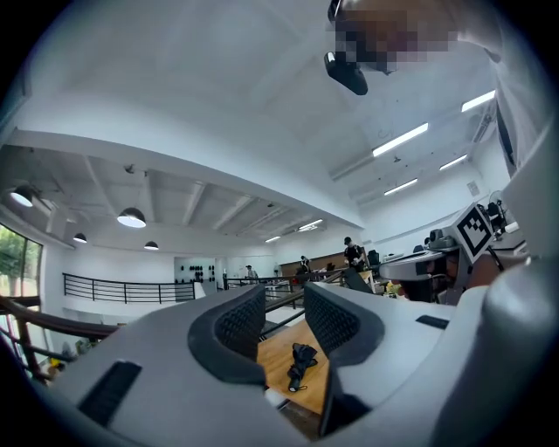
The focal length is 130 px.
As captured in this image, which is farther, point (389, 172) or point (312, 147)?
point (389, 172)

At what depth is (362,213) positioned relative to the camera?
5.820 metres

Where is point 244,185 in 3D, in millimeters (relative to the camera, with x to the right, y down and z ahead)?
(-405, -401, 1393)

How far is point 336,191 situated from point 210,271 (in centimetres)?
774.3

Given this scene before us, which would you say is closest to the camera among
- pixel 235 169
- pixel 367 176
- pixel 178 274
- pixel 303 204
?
pixel 235 169

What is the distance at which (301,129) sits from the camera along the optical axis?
2425 mm

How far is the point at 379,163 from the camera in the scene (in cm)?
343.1

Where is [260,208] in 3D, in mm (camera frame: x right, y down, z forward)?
(-817, -552, 5253)

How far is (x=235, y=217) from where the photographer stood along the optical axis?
18.860 ft

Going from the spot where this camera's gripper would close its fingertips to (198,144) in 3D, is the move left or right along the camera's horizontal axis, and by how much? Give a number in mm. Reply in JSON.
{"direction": "left", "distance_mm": 797}

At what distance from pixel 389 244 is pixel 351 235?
1823 millimetres

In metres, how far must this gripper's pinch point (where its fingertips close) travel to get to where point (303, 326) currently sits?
1.213

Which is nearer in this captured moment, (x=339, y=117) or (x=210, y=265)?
(x=339, y=117)

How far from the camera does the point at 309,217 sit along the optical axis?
22.185ft

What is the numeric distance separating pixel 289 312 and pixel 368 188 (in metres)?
5.322

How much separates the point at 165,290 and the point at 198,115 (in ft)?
23.455

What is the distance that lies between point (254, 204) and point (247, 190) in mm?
3467

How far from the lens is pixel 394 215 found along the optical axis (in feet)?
15.987

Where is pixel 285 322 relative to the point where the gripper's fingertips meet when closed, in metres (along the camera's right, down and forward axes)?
(0.032, 0.921, 0.981)

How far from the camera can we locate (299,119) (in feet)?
7.197

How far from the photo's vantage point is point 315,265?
673.7 cm

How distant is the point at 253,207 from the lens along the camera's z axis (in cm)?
509.7

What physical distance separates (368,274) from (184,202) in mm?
6096

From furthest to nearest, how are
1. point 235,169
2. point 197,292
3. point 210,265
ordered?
point 210,265, point 197,292, point 235,169

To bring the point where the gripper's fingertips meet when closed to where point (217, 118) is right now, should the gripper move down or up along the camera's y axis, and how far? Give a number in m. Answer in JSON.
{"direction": "up", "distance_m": 1.386}

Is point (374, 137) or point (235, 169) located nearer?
point (235, 169)

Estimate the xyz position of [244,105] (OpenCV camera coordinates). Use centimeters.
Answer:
(-61.3, -199.4, 177.3)
